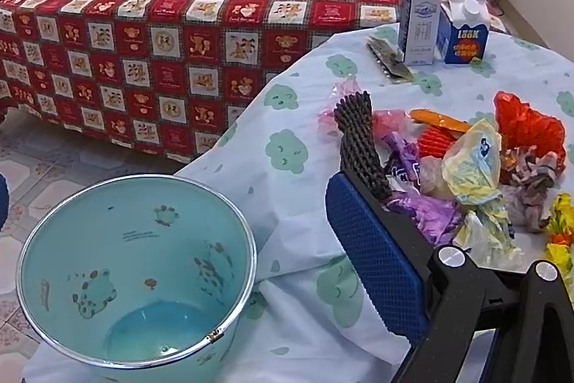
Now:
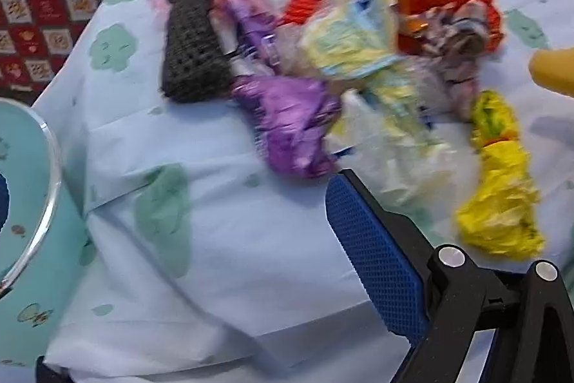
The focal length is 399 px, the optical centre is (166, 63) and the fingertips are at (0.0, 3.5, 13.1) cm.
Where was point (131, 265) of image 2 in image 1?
[302, 319]
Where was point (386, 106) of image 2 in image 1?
[491, 222]
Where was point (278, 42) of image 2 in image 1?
[423, 169]
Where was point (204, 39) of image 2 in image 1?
[374, 162]
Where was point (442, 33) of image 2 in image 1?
[526, 169]
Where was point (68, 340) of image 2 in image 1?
[249, 373]
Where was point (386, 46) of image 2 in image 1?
[495, 183]
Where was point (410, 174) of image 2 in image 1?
[498, 266]
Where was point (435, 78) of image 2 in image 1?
[517, 202]
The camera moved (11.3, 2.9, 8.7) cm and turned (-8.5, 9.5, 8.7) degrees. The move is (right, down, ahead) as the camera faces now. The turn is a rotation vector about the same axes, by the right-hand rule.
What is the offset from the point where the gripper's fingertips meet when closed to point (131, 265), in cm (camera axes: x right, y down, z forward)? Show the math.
Same point in image 1: (302, 319)
Lens distortion: too large to triangulate
Estimated depth ≈ 21.6 cm
Right of the camera ≈ -2.1 cm
Down from the camera ≈ 12.1 cm
Offset = (right, down, depth) - fingertips = (-2.1, 12.1, 21.6) - (0.0, 3.5, 13.1) = (-2.1, 8.6, 8.5) cm
Between the fingers? no
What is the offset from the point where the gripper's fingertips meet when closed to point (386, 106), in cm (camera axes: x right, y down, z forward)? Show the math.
Same point in image 1: (491, 222)
Lens distortion: too large to triangulate
Estimated depth ≈ 17.0 cm
Right of the camera ≈ 10.6 cm
Down from the camera ≈ 2.1 cm
Offset = (right, down, depth) - fingertips = (10.6, 2.1, 17.0) - (0.0, 3.5, 13.1) = (10.6, -1.4, 3.9) cm
Between the fingers? no
